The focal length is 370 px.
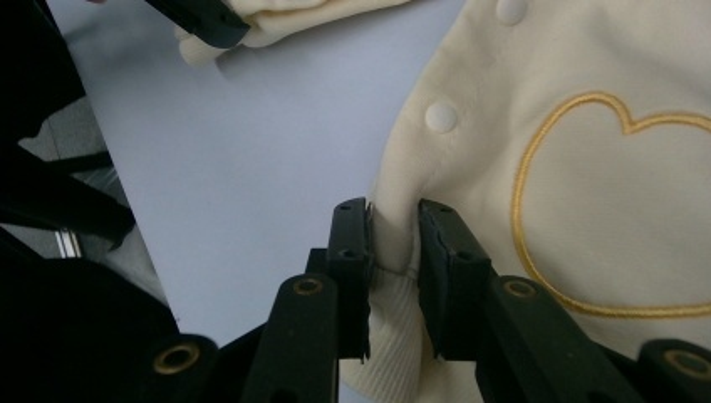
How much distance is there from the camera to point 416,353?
0.09 metres

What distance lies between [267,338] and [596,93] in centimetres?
10.8

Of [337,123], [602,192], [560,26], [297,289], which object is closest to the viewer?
[297,289]

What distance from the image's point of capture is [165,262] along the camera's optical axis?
192mm

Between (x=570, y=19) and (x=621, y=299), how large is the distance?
0.298ft

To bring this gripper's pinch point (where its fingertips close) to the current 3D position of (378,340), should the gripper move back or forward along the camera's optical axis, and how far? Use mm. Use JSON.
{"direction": "back", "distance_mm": 21}

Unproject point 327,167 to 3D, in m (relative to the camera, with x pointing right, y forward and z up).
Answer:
(-0.012, 0.167, 0.016)

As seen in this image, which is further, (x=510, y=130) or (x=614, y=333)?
(x=510, y=130)

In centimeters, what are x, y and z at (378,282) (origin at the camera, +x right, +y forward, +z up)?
(0.6, 9.6, -2.2)

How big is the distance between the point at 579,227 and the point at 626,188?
15 mm

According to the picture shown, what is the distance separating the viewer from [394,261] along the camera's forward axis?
96mm

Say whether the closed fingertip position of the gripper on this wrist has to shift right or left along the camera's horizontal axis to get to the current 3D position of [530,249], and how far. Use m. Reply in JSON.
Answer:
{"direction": "right", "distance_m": 0.039}

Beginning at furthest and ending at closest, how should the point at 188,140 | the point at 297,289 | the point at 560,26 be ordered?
the point at 188,140 → the point at 560,26 → the point at 297,289

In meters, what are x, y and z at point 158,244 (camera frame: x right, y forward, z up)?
(-0.107, 0.197, -0.023)

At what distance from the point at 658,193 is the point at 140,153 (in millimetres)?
247

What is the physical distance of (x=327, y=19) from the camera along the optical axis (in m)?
0.18

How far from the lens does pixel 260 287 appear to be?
16.5cm

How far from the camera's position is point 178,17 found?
0.17m

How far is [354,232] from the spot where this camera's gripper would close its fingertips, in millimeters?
29

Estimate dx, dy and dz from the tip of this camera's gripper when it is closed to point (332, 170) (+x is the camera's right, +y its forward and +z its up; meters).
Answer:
(-0.019, 0.054, 0.021)

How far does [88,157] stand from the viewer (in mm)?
1190

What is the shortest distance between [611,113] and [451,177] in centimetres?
4.6

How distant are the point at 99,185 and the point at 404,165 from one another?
4.619 feet

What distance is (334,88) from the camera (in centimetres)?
17.7

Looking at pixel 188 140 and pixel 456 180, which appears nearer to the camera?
pixel 456 180

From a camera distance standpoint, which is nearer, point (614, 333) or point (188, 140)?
point (614, 333)

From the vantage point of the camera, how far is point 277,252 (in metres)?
0.17
